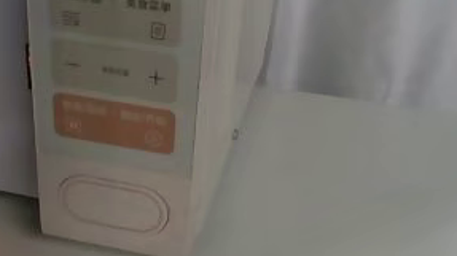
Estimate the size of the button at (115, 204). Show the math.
Actual size ≈ 5.6 cm
Opposite edges: (60, 194), (167, 215)
Size in pixels = √((167 − 60)² + (215 − 194)²) = 109 px
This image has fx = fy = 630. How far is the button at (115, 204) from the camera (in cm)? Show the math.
Distance from the camera = focal length × actual size / size in pixels = 630 × 5.6 / 109 = 32.4 cm
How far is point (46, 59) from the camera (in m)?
0.282
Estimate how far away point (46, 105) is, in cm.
29.4
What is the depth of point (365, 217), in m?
0.395
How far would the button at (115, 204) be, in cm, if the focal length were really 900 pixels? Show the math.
Distance from the camera = focal length × actual size / size in pixels = 900 × 5.6 / 109 = 46.2 cm
